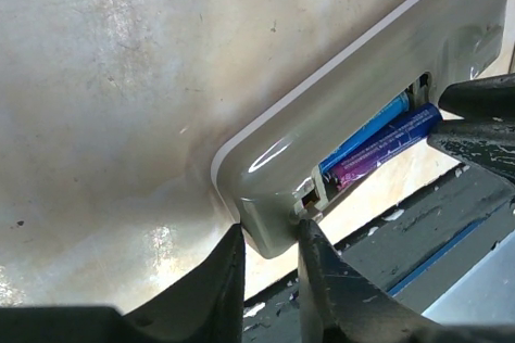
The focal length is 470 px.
If the gripper were to line up with the purple battery, would it shift left or right? Right
Along the approach axis, how far is the purple battery ahead of the jaws? 1.2 inches
